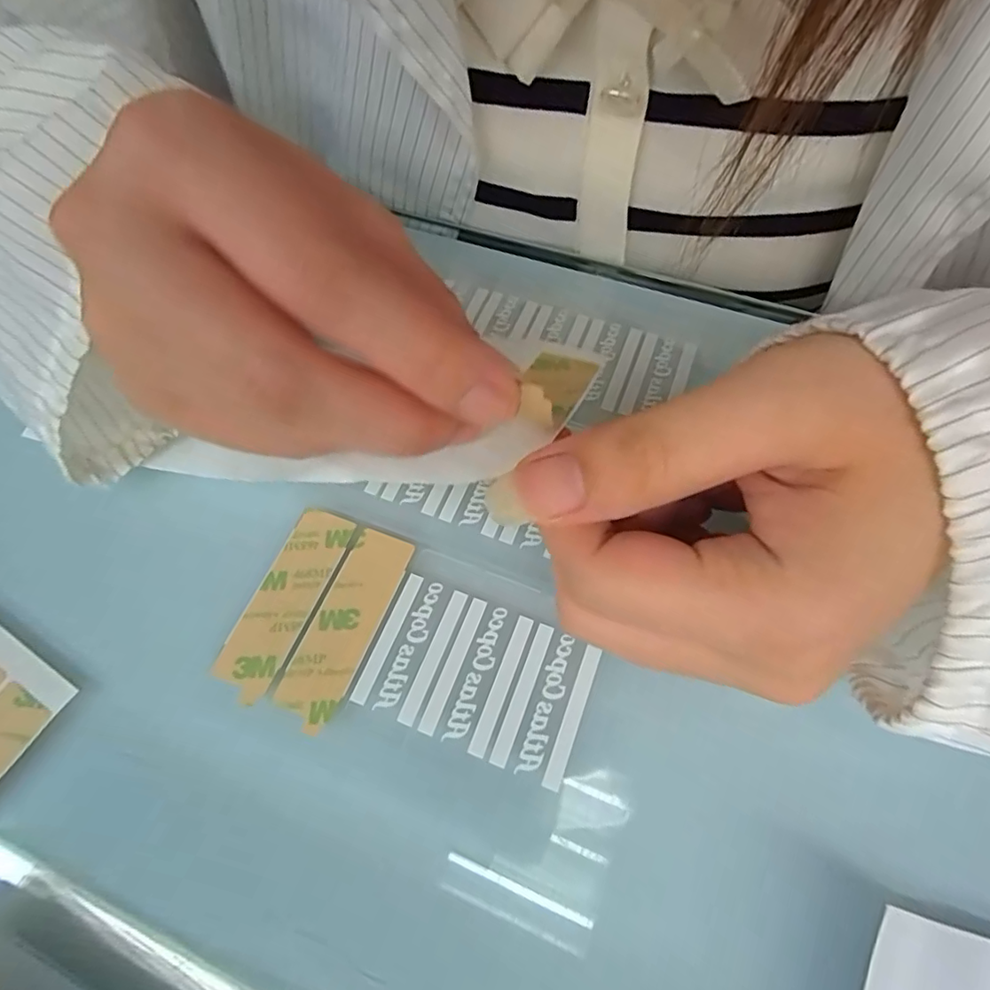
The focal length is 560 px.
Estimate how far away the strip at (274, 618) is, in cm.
17.8
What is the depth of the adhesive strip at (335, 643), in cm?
17.5
